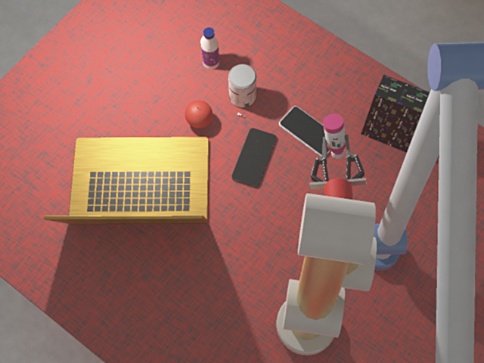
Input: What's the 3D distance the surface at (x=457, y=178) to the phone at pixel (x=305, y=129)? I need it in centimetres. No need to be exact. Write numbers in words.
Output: eighty-five centimetres
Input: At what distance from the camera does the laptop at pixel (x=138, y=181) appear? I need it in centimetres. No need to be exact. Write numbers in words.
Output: one hundred eighty-two centimetres
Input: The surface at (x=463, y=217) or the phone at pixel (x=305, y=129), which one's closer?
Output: the surface at (x=463, y=217)
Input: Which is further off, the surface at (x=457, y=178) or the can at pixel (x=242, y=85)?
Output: the can at pixel (x=242, y=85)
